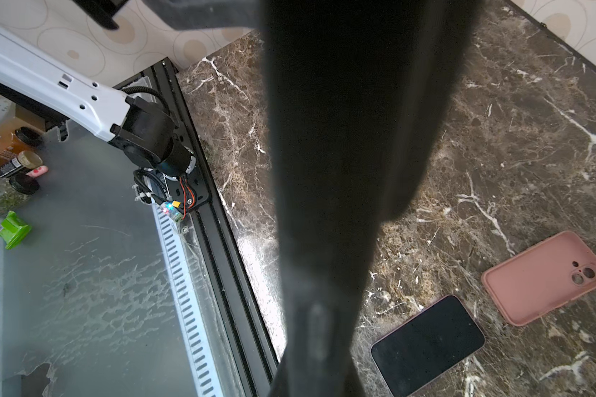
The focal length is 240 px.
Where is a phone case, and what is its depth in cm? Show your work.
Pixel: (558, 269)
Edge pixels: (495, 302), (592, 252)
Size in pixels = sqrt((592 - 495)^2 + (302 - 252)^2) = 109 px
Real size: about 15.6 cm
Distance = focal length * real size / size in pixels = 240 * 15.6 / 109 = 34.3 cm
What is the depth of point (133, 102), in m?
0.364
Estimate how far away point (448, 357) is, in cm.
32.5
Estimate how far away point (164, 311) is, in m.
0.407
